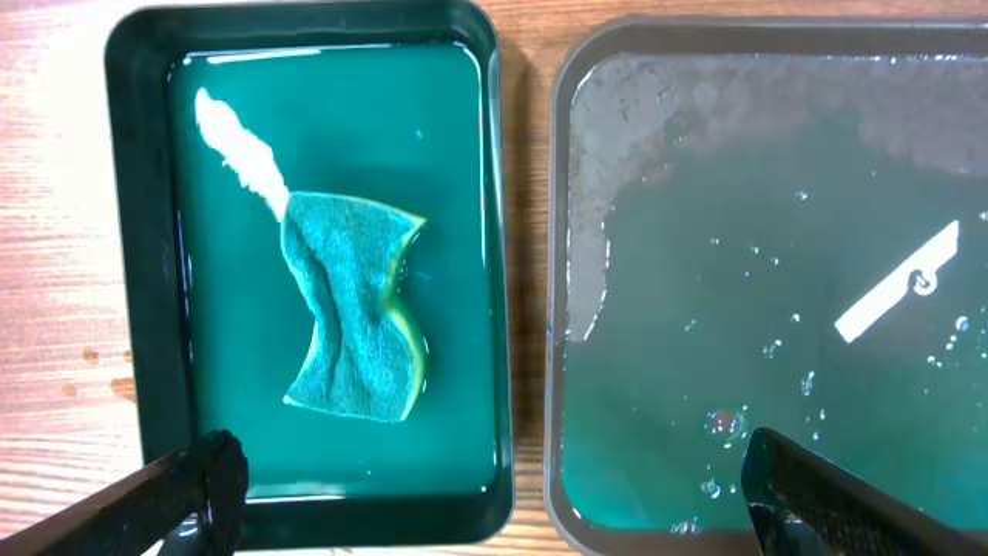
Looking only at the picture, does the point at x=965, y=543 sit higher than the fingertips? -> No.
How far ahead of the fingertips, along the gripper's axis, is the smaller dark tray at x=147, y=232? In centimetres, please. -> About 16.8 centimetres, forward only.
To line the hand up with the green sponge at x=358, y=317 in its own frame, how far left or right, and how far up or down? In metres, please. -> It's 0.068 metres left and 0.055 metres down in the gripper's frame.
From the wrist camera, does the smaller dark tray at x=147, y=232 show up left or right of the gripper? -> Pretty sure it's left.
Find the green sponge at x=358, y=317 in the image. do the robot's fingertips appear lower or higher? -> In the image, the robot's fingertips appear lower than the green sponge at x=358, y=317.
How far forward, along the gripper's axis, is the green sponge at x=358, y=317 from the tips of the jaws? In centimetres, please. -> Roughly 14.6 centimetres ahead of the tips.
